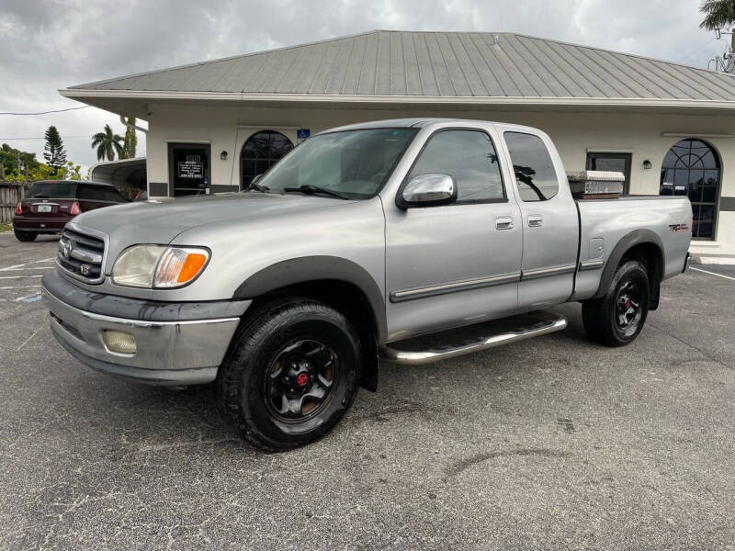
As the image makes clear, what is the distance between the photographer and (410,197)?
312 centimetres

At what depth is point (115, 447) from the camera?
9.59ft

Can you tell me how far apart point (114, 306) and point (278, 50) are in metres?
13.9

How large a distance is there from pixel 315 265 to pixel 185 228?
669 millimetres

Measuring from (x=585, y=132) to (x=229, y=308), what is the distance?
12.3 m

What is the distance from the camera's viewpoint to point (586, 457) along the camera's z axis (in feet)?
9.55

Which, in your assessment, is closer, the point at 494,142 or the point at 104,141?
the point at 494,142

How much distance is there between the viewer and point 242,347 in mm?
2660

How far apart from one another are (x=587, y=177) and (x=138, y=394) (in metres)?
3.84

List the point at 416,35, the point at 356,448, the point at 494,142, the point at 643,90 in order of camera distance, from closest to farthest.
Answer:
the point at 356,448 → the point at 494,142 → the point at 643,90 → the point at 416,35

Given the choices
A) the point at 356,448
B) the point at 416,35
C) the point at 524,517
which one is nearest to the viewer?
the point at 524,517

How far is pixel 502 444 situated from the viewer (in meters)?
3.04

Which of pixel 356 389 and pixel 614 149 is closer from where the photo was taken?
pixel 356 389

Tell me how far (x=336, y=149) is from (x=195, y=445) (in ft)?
7.08

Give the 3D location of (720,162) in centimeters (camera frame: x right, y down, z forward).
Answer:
(844, -271, 1299)

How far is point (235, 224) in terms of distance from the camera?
2.69m

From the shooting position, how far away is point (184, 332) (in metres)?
2.49

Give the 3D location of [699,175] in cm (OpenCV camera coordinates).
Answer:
(811, -243, 1327)

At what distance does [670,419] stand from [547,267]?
1277 mm

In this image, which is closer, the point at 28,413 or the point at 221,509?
the point at 221,509

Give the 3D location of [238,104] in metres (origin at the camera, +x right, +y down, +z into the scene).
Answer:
(-2.90, -3.84, 12.20)

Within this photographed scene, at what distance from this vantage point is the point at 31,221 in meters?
12.5

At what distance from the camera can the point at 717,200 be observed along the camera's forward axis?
1322 cm
